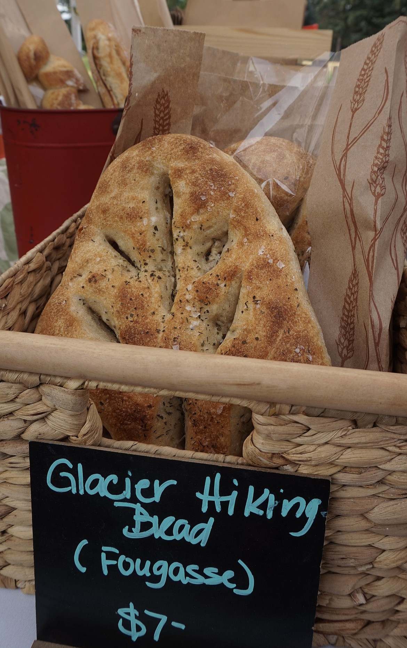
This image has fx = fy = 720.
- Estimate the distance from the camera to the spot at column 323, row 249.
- 25.3 in
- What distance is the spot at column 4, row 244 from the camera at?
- 44.3 in
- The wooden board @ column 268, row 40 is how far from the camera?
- 38.2 in
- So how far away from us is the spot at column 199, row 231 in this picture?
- 24.1 in
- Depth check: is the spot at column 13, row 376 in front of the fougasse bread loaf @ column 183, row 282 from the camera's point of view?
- yes
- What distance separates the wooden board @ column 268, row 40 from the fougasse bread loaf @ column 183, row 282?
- 20.3 in
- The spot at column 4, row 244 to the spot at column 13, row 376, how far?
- 26.6 in
